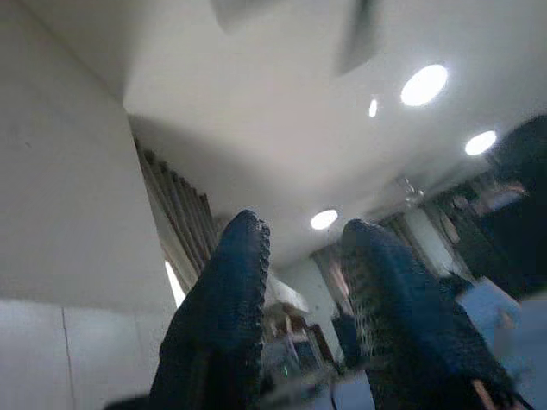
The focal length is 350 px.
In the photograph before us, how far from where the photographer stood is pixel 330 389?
0.50m

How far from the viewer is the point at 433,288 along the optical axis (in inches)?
2.64

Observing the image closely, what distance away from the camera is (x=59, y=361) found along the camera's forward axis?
771 millimetres

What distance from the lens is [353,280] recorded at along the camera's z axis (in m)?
0.08

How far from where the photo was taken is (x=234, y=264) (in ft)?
0.24

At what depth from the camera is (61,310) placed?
2.730 feet

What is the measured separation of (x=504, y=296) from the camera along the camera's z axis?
465mm

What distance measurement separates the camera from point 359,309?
0.242 feet

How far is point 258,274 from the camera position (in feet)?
0.24
